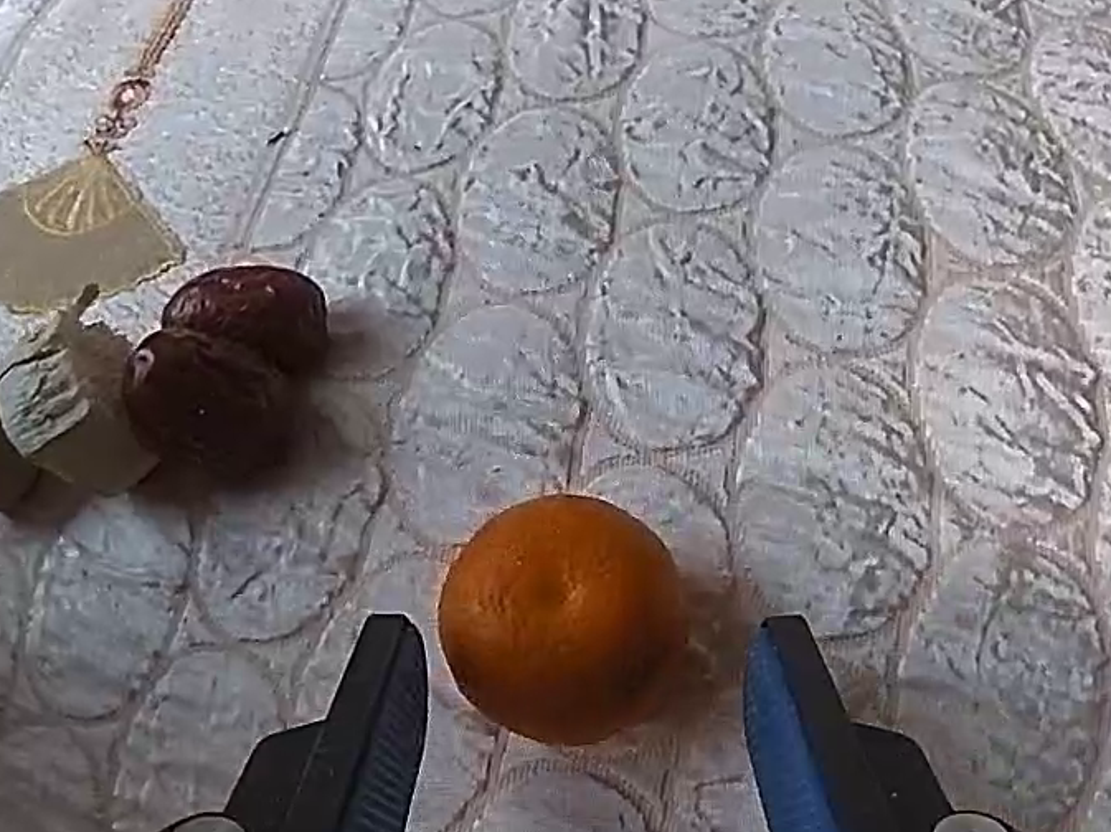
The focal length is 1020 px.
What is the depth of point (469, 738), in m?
0.139
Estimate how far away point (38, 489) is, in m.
0.171
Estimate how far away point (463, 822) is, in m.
0.133
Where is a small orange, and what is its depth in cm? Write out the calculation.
Location: (563, 614)
Opposite edges: (502, 726), (618, 509)
Span in the image = √((618 - 502)² + (726 - 509)²) = 246 px
Physical span ≈ 3.1 cm
Depth = focal length · physical span / span in the image = 1020 · 3.1 / 246 = 12.9 cm
